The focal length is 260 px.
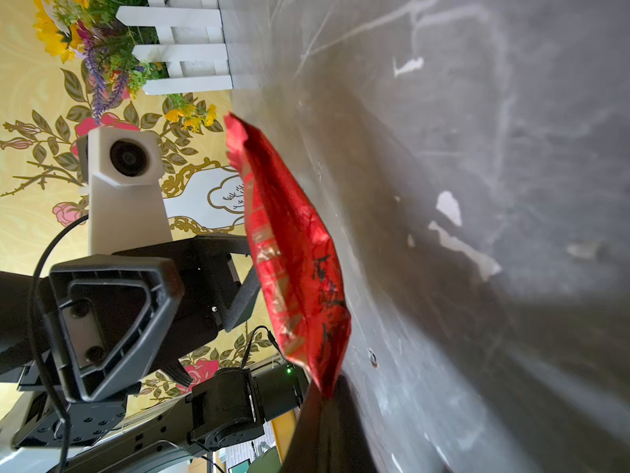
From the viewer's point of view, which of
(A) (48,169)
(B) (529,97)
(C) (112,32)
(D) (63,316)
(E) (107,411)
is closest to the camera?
(B) (529,97)

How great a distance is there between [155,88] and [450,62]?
1.410 ft

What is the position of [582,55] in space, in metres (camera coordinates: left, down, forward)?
(-0.044, -0.028, 0.042)

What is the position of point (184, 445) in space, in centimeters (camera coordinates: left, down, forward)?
(16.6, 24.8, 34.3)

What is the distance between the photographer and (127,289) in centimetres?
14.9

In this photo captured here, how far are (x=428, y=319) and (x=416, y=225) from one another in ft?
0.104

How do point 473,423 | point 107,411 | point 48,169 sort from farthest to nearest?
point 48,169 → point 107,411 → point 473,423

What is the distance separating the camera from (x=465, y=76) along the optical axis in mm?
61

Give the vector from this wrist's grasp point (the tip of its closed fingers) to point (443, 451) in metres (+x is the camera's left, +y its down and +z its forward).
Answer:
(-0.046, 0.027, 0.007)

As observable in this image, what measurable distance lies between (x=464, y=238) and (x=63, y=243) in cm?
67.4

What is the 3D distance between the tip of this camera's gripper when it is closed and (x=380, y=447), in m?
0.107

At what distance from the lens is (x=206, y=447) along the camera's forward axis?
1.134 ft

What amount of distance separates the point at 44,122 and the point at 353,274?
0.591m

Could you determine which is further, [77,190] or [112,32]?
[77,190]

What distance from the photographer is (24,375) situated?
207 millimetres

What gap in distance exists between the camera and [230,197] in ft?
1.939

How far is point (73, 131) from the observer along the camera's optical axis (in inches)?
18.46

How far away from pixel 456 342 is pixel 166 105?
0.580 m

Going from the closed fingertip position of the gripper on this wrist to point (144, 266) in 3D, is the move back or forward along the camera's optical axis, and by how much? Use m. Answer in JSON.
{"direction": "forward", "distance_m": 0.019}

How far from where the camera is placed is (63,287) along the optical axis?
5.41 inches

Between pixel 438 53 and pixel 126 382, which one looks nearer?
pixel 438 53

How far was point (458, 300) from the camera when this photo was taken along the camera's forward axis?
7.8cm

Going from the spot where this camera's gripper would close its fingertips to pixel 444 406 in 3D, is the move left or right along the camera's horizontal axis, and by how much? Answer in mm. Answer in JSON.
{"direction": "right", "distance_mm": 43}

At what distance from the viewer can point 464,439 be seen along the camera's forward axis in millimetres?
89

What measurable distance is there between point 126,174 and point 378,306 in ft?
0.567

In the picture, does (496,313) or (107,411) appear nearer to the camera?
(496,313)

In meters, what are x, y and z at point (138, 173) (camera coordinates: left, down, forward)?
(0.116, -0.039, 0.179)
